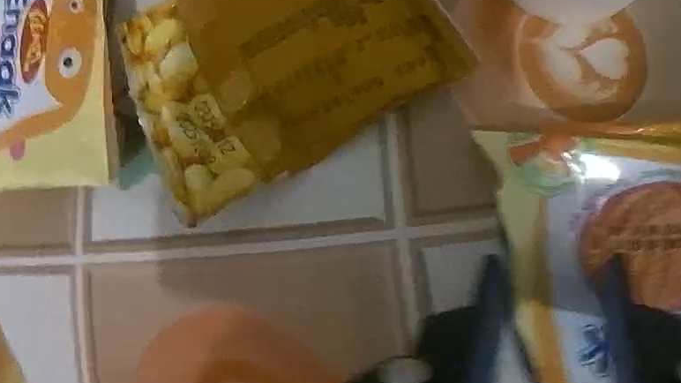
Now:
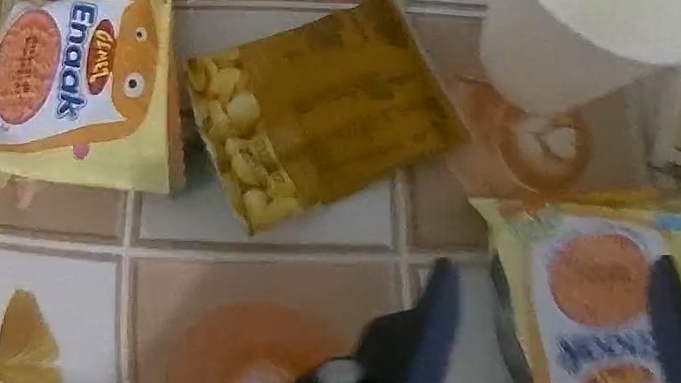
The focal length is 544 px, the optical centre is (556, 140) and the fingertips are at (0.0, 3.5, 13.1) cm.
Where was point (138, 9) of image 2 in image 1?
out of view
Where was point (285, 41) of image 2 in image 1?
out of view
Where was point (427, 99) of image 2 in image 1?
[415, 19]
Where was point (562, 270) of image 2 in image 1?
[598, 235]
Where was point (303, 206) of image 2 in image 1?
[262, 178]
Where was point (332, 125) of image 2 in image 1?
[288, 68]
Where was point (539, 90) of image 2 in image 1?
out of view
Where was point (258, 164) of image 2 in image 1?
[200, 132]
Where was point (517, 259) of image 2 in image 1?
[528, 219]
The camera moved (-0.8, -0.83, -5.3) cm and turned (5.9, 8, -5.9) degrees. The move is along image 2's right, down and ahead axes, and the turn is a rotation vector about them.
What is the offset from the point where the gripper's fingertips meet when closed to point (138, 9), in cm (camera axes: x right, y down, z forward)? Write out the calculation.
In image 1: out of view, so can't triangulate
Estimated depth ≈ 14.9 cm
Right of the camera ≈ -15.1 cm
Down from the camera ≈ -4.7 cm
From the fingertips = (right, down, depth) - fingertips = (-15.1, -4.7, 14.9) - (0.0, 3.5, 13.1) = (-15.1, -8.2, 1.8) cm
Would the fingertips close on that exact spot? no
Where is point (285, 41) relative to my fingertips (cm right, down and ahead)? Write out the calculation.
In image 1: out of view, so can't triangulate
Estimated depth ≈ 16.8 cm
Right of the camera ≈ -9.3 cm
Down from the camera ≈ -3.4 cm
From the fingertips = (right, down, depth) - fingertips = (-9.3, -3.4, 16.8) - (0.0, 3.5, 13.1) = (-9.3, -6.9, 3.7) cm
Would the fingertips close on that exact spot? no
